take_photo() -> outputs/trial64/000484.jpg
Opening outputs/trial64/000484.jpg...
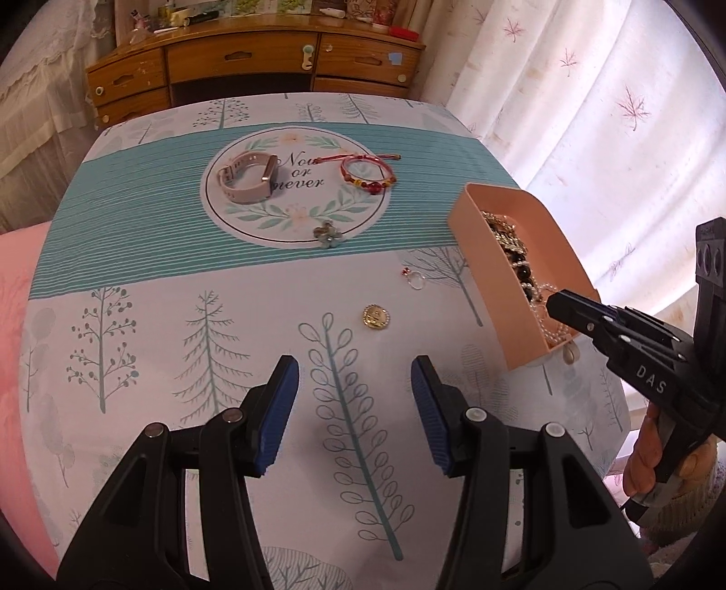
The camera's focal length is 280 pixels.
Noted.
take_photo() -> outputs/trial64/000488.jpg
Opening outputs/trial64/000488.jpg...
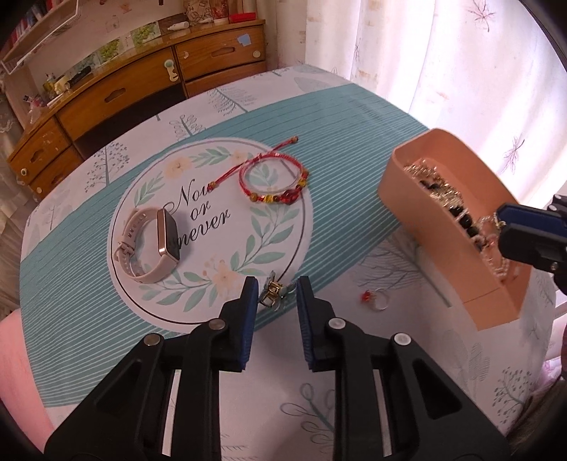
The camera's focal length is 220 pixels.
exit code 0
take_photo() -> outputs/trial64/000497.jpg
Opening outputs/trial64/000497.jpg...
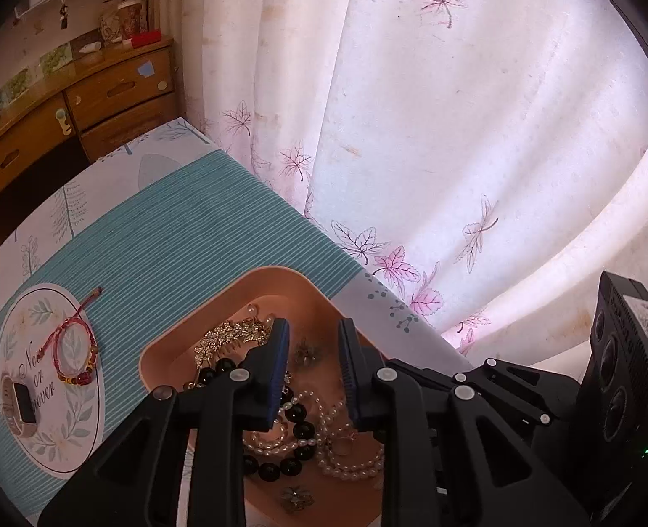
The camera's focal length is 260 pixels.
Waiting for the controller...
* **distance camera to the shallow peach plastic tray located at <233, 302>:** 0.178 m
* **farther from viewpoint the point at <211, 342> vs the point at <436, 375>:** The point at <211, 342>
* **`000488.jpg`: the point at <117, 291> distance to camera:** 0.147 m
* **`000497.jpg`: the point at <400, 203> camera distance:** 0.314 m
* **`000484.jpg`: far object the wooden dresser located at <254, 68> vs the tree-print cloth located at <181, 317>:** The wooden dresser
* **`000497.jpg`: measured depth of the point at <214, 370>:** 0.161 m
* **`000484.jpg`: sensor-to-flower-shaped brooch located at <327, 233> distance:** 0.226 m
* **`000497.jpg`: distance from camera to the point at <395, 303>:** 0.230 m
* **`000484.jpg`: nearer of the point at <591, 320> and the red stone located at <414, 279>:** The point at <591, 320>
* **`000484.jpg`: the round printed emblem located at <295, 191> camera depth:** 0.263 m
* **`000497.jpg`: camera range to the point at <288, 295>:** 0.205 m
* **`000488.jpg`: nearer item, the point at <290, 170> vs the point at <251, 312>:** The point at <251, 312>
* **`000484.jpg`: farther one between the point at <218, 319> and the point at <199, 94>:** The point at <199, 94>
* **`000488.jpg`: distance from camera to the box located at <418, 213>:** 0.148 m
